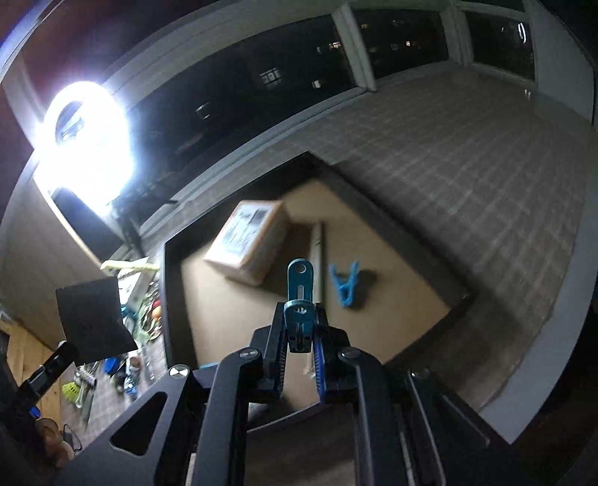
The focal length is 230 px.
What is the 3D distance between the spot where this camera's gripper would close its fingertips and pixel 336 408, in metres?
0.131

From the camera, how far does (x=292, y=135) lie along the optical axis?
0.569m

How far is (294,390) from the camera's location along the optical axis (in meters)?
0.204

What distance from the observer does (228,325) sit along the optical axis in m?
0.278

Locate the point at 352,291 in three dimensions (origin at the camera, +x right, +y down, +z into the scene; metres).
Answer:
(0.056, 0.047, 0.240)

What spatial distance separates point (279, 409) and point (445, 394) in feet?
0.651

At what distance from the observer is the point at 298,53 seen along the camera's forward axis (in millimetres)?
487

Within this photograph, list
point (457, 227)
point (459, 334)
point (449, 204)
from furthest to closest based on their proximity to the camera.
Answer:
point (449, 204), point (457, 227), point (459, 334)

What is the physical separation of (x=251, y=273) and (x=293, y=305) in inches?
7.10

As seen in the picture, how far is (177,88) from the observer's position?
0.412 meters

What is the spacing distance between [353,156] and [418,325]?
332 mm

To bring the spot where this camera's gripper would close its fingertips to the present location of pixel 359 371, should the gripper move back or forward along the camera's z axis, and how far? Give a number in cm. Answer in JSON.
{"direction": "back", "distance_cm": 6.2}

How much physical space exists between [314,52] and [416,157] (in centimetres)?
48.1

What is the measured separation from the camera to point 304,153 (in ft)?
1.273

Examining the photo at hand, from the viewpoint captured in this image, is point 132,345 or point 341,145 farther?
point 341,145

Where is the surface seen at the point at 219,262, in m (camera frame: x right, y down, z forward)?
(-0.105, 0.019, 0.285)

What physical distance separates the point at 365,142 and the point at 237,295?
379mm

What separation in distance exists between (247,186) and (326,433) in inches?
14.71

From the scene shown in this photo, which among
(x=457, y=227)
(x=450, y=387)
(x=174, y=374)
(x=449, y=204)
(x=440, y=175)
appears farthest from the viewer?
(x=440, y=175)

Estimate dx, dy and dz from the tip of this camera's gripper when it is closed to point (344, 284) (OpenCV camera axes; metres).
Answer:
(0.048, 0.004, 0.125)

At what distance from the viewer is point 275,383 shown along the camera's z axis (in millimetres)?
68

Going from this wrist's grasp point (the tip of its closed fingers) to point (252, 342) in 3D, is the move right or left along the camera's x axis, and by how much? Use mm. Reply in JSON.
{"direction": "left", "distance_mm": 21}

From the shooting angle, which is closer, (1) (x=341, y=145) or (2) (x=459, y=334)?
(2) (x=459, y=334)

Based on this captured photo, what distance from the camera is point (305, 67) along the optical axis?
0.526 meters

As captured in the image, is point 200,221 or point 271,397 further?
point 200,221

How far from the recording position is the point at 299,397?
198mm

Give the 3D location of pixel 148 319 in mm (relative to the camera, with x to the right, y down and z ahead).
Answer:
(-268, 126, 326)
